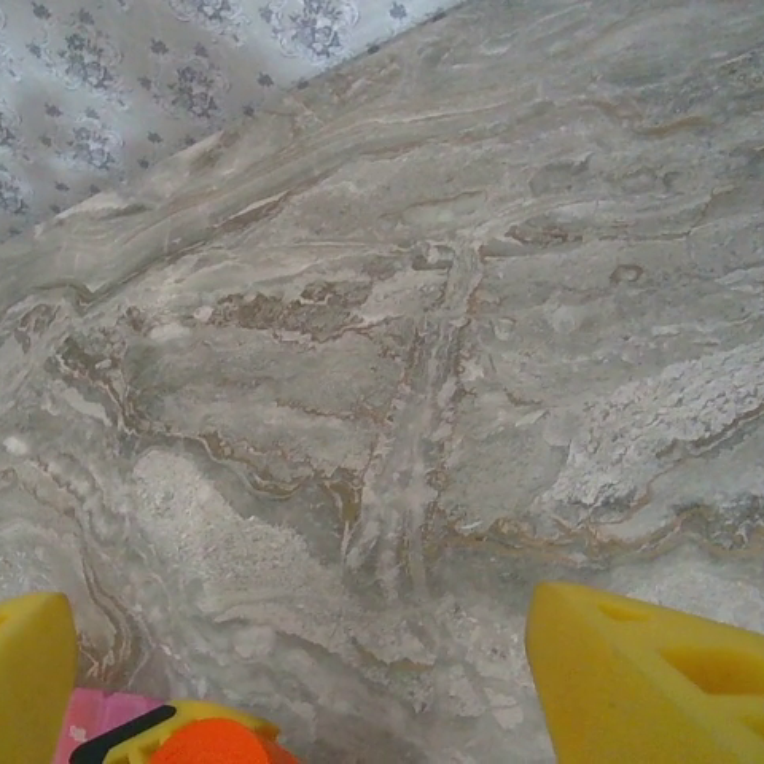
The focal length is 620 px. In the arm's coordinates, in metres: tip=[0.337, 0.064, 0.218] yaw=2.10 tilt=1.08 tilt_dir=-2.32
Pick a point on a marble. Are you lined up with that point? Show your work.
Marble: at (438, 341)
Where the gripper would land if lowered vertically: (550, 709)
Error right in the image ≈ -0.017 m
Error up in the image ≈ 0.180 m
Image right, in the arm's axes = (cos(yaw), sin(yaw)) = (cos(2.10), sin(2.10)) = (-0.505, 0.863)
Image up, in the arm's axes = (-sin(yaw), cos(yaw)) = (-0.863, -0.505)
Move = error right × image right + error up × image up = -0.017 × (-0.505, 0.863) + 0.180 × (-0.863, -0.505) = (-0.147, -0.106) m
Goal = tip + move = (0.337, 0.064) + (-0.147, -0.106) = (0.190, -0.042) m
Distance to move = √((-0.147)² + (-0.106)²) = 0.181 m
Lined up (within 0.02 m)? 0.181 ≥ 0.02, so no
